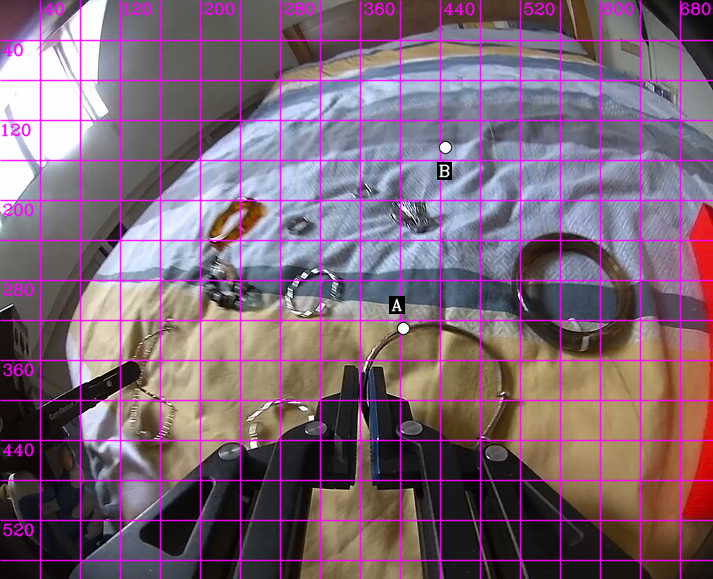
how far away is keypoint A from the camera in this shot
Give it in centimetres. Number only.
14.8
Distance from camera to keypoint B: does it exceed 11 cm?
yes
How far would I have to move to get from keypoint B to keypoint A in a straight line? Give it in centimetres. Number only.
21.0
